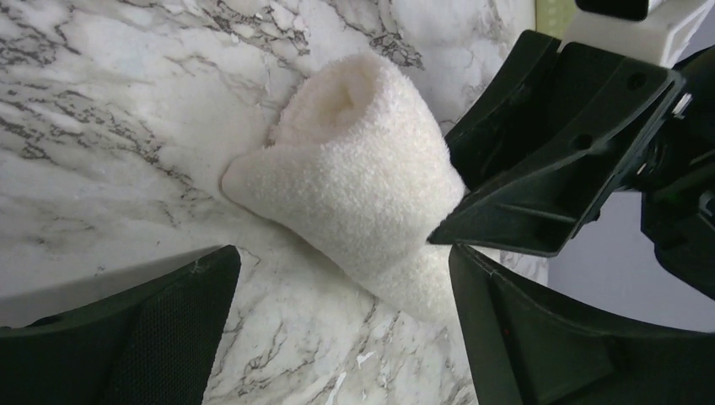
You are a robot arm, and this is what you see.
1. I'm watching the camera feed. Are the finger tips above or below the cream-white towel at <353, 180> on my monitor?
The finger tips appear below the cream-white towel at <353, 180> in the image.
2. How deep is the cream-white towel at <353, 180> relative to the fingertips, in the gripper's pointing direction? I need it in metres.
About 0.010 m, forward only.
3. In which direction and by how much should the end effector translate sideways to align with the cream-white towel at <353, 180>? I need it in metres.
About 0.005 m right.
